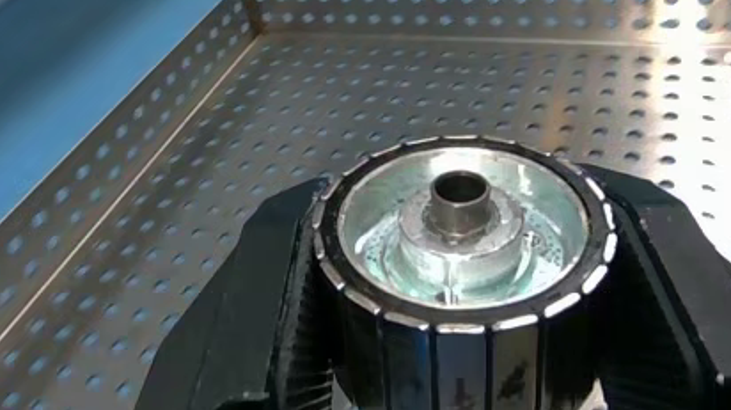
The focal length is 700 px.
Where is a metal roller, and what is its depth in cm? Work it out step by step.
Pixel: (463, 249)
Edges: (339, 317), (606, 268)
Size in pixels = √((606 - 339)² + (317 - 268)²) = 271 px
Actual size ≈ 2.9 cm
Distance from the camera = focal length × actual size / size in pixels = 700 × 2.9 / 271 = 7.5 cm
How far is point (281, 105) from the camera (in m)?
0.388
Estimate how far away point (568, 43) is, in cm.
38.0
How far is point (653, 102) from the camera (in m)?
0.327
